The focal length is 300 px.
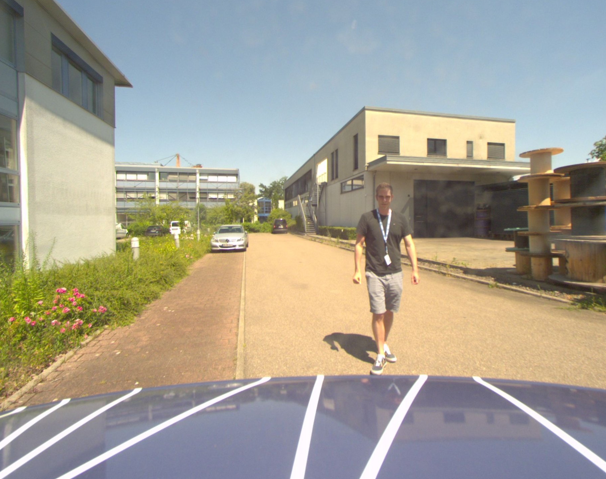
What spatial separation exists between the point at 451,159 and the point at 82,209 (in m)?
19.3

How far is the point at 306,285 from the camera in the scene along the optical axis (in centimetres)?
782

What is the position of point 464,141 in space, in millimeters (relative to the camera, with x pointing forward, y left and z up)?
(21500, -12007, 7259)

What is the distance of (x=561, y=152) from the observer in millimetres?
5774

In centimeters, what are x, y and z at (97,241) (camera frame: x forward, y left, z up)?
(1411, 904, -4)

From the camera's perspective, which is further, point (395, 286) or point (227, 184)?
point (227, 184)

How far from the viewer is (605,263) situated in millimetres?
5043

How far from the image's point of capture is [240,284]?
27.1ft

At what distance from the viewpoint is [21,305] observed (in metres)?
4.17

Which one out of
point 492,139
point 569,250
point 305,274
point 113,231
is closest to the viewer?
point 569,250

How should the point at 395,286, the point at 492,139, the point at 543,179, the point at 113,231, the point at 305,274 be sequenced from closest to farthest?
the point at 395,286 < the point at 543,179 < the point at 305,274 < the point at 113,231 < the point at 492,139

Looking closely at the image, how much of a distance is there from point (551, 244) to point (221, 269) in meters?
9.31

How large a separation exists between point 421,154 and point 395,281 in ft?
67.2

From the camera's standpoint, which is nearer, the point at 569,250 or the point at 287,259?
the point at 569,250

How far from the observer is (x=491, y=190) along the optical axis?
22.1 metres

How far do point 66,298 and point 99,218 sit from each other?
1105 centimetres

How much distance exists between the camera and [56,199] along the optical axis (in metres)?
11.4

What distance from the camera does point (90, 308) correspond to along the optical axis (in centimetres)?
479

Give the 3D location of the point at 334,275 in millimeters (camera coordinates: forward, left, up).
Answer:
(9093, -981, -1055)

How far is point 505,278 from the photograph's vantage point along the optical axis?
7.13 meters

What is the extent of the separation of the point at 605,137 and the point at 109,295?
2892cm

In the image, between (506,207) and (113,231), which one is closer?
(113,231)

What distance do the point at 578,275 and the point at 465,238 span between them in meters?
15.7
